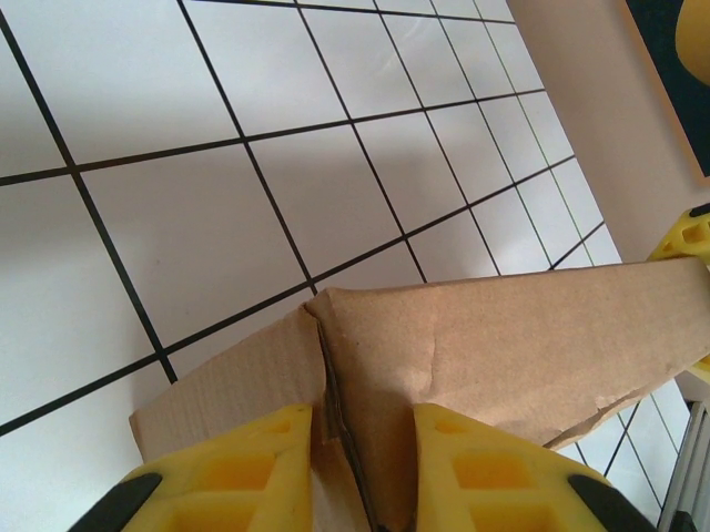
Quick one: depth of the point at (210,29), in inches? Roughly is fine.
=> 11 inches
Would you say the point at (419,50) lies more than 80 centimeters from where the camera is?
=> no
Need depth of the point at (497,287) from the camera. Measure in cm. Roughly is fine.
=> 13 centimeters
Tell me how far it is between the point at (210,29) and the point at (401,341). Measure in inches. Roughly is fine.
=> 11 inches
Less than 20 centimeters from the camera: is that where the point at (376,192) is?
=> no
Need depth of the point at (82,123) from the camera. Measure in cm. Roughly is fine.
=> 22 centimeters
